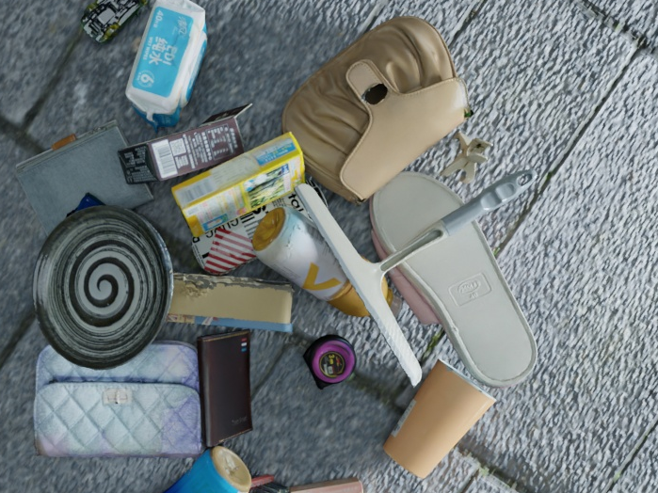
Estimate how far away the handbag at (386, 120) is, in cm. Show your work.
Edges: (305, 165), (449, 51)
Actual size ≈ 20.2 cm
Size in the image = √((449 − 305)² + (165 − 51)²) = 184 px
Focal length ≈ 860 px
Distance = focal length × actual size / size in the image = 860 × 20.2 / 184 = 94.4 cm
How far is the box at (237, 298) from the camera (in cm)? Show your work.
Edges: (171, 298), (292, 308)
Actual size ≈ 13.6 cm
Size in the image = √((292 − 171)² + (308 − 298)²) = 121 px
Distance = focal length × actual size / size in the image = 860 × 13.6 / 121 = 96.7 cm
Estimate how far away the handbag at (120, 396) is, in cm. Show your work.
Edges: (33, 399), (200, 399)
Actual size ≈ 18.9 cm
Size in the image = 200 − 33 = 167 px
Distance = focal length × actual size / size in the image = 860 × 18.9 / 167 = 97.3 cm
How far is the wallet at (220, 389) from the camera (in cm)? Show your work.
Edges: (222, 332), (230, 438)
Actual size ≈ 12.0 cm
Size in the image = √((230 − 222)² + (438 − 332)²) = 106 px
Distance = focal length × actual size / size in the image = 860 × 12.0 / 106 = 97.4 cm
